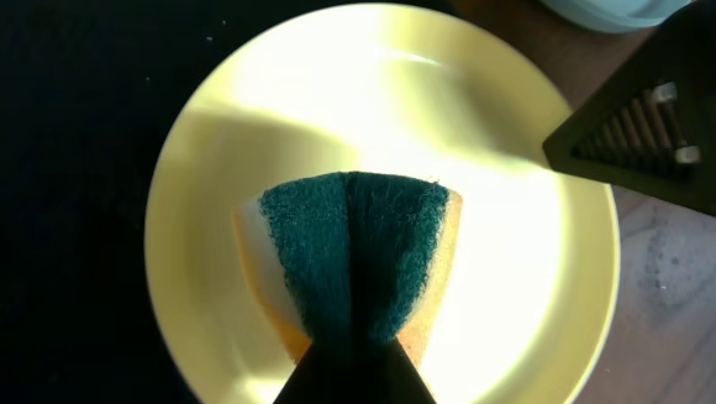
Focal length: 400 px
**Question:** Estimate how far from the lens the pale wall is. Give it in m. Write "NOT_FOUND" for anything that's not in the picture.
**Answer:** NOT_FOUND

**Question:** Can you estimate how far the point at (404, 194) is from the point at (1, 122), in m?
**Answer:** Around 0.154 metres.

